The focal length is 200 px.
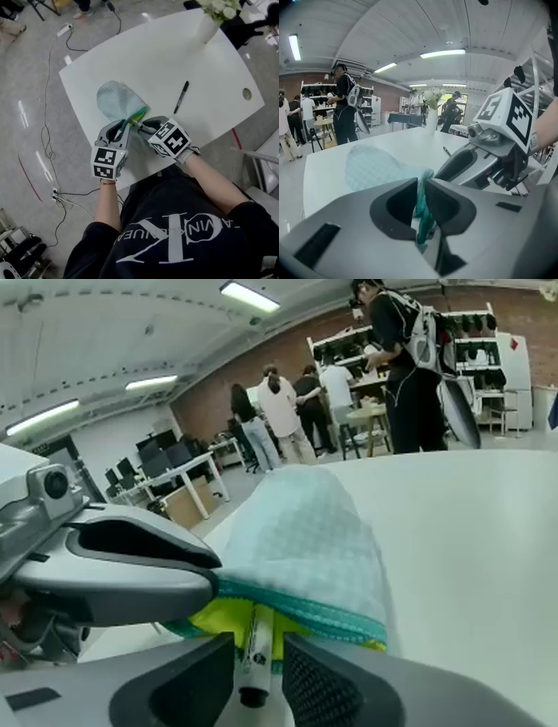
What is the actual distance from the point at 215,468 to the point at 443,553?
286.5 cm

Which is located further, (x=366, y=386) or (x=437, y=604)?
(x=366, y=386)

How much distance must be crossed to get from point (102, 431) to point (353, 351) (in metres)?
5.563

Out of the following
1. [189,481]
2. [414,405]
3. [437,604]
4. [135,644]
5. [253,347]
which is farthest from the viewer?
[253,347]

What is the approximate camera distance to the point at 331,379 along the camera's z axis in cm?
293.9

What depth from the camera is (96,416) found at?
3593mm

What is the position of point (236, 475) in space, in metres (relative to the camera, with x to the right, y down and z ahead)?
(-0.895, -0.595, 4.373)

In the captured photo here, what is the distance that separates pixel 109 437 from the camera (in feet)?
13.438

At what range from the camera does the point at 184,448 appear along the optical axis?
2.522 metres

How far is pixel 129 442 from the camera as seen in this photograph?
452.0cm

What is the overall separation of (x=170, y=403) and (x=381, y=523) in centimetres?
678.9

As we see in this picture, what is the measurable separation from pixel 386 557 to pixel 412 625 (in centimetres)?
6.8

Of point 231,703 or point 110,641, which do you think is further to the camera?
point 110,641

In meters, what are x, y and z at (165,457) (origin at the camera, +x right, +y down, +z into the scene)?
(-1.413, -0.614, 2.359)

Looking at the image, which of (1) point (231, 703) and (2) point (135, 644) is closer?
(1) point (231, 703)

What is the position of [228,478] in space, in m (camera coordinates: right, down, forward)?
(-1.090, -0.549, 4.429)

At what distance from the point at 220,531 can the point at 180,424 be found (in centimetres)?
639.2

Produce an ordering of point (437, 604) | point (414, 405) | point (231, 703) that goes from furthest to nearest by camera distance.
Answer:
point (414, 405) → point (437, 604) → point (231, 703)

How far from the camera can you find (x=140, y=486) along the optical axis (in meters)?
2.855

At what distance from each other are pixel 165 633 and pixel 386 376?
395.9cm

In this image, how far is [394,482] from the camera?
284 millimetres

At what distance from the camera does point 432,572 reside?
0.440 ft

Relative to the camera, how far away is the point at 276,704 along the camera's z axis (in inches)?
3.27
